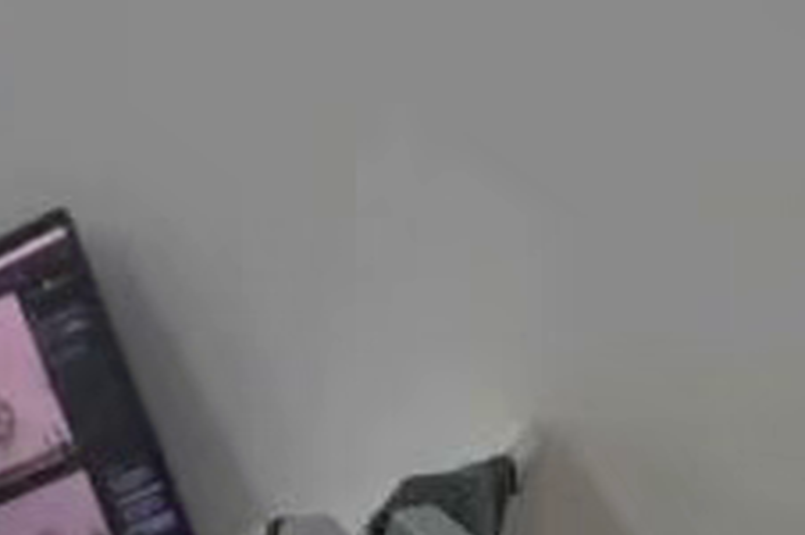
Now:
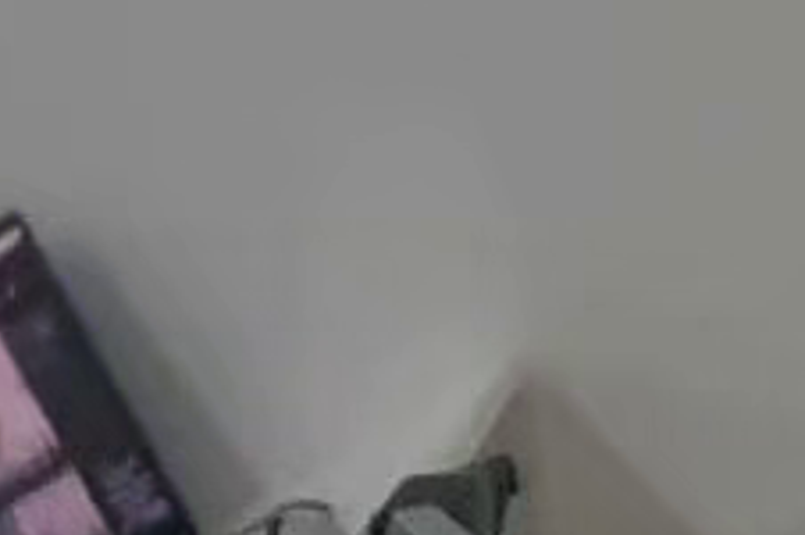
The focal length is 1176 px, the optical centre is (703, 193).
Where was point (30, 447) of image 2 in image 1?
[43, 442]
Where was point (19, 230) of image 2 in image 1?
[63, 227]
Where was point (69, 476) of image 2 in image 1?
[77, 475]
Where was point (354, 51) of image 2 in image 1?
[419, 99]
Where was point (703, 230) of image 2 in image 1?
[739, 319]
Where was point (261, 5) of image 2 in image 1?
[334, 42]
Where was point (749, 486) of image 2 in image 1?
out of view
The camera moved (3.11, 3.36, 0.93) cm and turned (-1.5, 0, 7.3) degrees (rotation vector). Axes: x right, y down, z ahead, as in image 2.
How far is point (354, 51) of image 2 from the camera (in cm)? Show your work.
In image 1: (419, 99)
Lens distortion: small
Without the rotation = (419, 99) rotated by (1.5, 0, -7.3) degrees = (407, 105)
Parallax in y = 105 - 51 = 54 px
Pixels from centre = 105 - 193 = -88 px
Depth = (focal length * move down - pixels from centre * move ahead) / parallax = (1176 * 3.36 - (-88) * 0.93) / 54 = (3951.36 - (-81.84)) / 54 = 4033.2 / 54 = 74.7 cm
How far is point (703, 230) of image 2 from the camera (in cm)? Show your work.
In image 1: (739, 319)
Lens distortion: small
Without the rotation = (739, 319) rotated by (1.5, 0, -7.3) degrees = (753, 282)
Parallax in y = 282 - 230 = 52 px
Pixels from centre = 282 - 193 = 89 px
Depth = (focal length * move down - pixels from centre * move ahead) / parallax = (1176 * 3.36 - 89 * 0.93) / 52 = (3951.36 - 82.77) / 52 = 3868.59 / 52 = 74.4 cm
